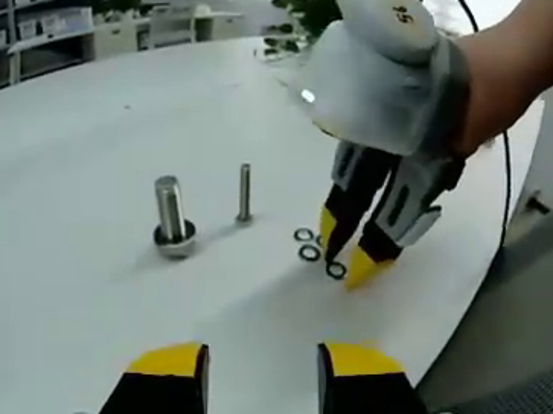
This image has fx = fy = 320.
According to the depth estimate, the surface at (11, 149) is 389mm from the camera.
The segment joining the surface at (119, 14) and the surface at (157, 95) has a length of 2876mm.
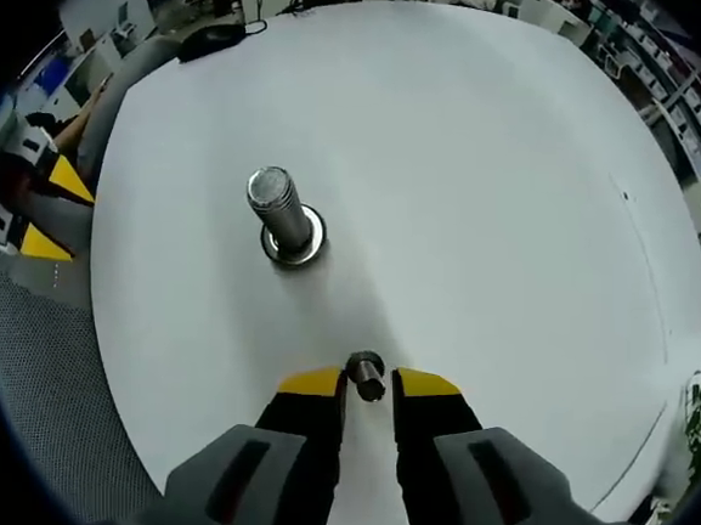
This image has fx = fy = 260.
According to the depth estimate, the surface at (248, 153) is 175mm from the camera.
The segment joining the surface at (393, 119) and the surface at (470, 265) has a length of 129mm.
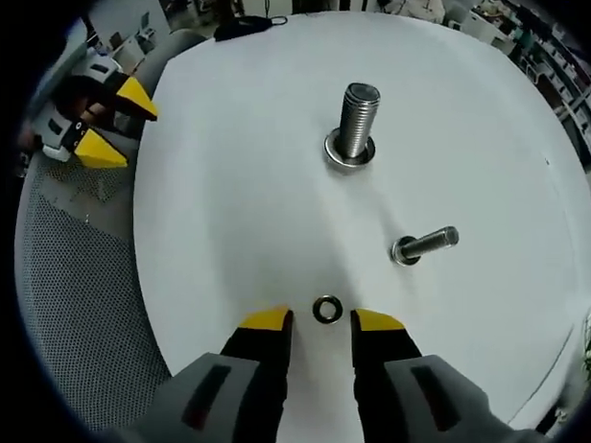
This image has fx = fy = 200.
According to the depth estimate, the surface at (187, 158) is 168mm from the camera.
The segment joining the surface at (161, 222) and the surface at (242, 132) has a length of 109mm.
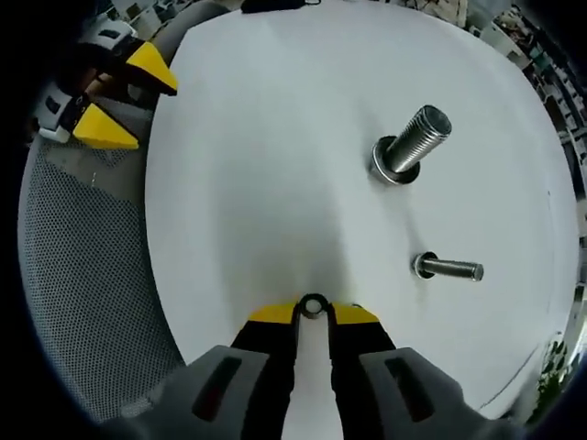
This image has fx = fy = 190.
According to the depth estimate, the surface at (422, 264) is 115mm from the camera.
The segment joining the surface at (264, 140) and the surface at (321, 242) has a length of 87mm.
